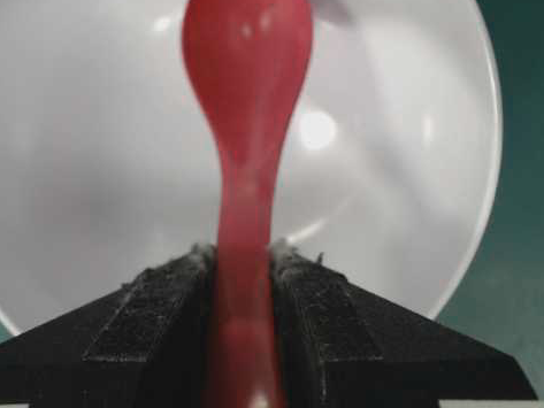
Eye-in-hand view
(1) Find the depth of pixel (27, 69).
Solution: About 228 mm from the camera.
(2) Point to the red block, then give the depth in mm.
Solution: I don't see any red block in this image.
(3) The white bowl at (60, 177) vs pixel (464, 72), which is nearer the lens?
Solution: Pixel (464, 72).
